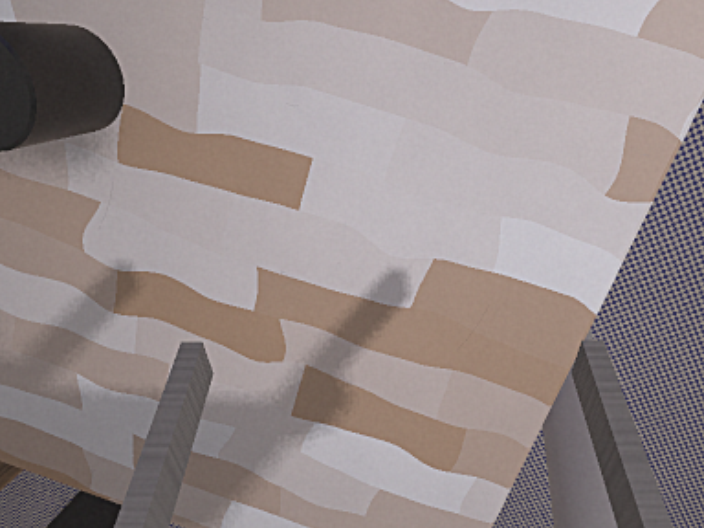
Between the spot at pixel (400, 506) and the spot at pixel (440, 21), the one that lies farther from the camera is the spot at pixel (400, 506).
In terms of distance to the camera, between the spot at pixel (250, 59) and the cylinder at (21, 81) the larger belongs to the spot at pixel (250, 59).
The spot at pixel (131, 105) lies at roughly 240 mm from the camera.
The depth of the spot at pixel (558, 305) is 227 mm.
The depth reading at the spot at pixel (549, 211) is 215 mm.
